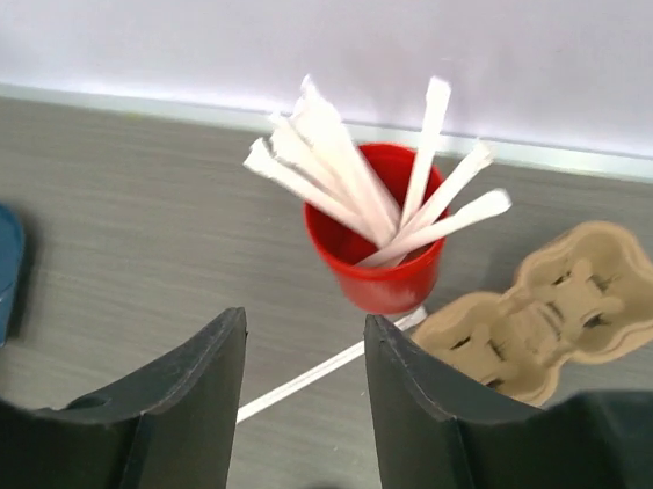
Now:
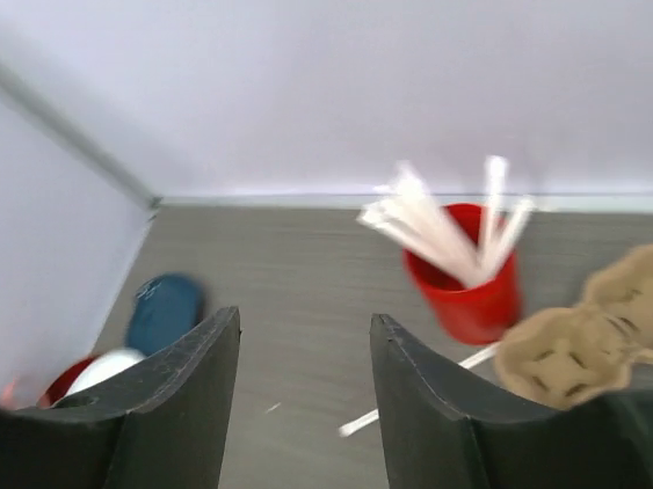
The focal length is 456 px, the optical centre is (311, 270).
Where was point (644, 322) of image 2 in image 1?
[571, 311]
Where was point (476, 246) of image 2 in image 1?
[399, 205]
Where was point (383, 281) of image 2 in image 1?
[273, 231]
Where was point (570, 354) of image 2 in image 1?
[489, 343]
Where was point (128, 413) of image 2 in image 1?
on the gripper
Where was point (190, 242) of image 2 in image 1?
[15, 155]
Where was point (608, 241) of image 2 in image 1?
[539, 205]
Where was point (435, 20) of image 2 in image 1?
out of view
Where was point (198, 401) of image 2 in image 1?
on the gripper
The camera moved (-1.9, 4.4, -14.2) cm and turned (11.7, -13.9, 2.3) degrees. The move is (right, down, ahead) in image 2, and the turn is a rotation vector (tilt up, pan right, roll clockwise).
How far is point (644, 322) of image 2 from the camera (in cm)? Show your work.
Same point in image 1: (571, 311)
Lens distortion: small
Without the rotation = (571, 311) rotated by (-11.7, 13.9, -2.3) degrees = (766, 411)
Disparity in x = 766 - 644 = 122 px
Pixels from centre = 766 - 311 = 455 px
Depth = (focal length * move right - pixels from centre * move ahead) / disparity = (456 * (-1.9) - 455 * (-14.2)) / 122 = (-866.4 - (-6461)) / 122 = 5594.6 / 122 = 45.9 cm
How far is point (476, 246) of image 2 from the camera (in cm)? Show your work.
Same point in image 1: (399, 205)
Lens distortion: small
Without the rotation = (399, 205) rotated by (-11.7, 13.9, -2.3) degrees = (520, 292)
Disparity in y = 292 - 246 = 46 px
Pixels from centre = 292 - 270 = 22 px
Depth = (focal length * move down - pixels from centre * move ahead) / disparity = (456 * 4.4 - 22 * (-14.2)) / 46 = (2006.4 - (-312.4)) / 46 = 2318.8 / 46 = 50.4 cm
